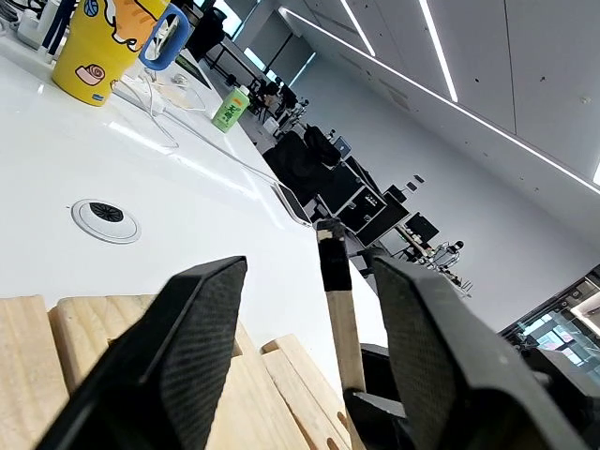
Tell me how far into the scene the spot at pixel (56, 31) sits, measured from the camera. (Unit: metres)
I'd estimate 0.377 metres.
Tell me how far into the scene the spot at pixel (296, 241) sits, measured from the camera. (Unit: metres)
I'd estimate 0.628 metres.
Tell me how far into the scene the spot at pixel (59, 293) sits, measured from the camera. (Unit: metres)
I'd estimate 0.195 metres.
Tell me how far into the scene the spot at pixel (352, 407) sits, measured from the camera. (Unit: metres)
I'd estimate 0.131 metres.
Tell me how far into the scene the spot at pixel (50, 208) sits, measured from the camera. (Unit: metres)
I'd estimate 0.240 metres.
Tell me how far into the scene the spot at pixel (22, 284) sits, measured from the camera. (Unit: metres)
I'd estimate 0.183 metres.
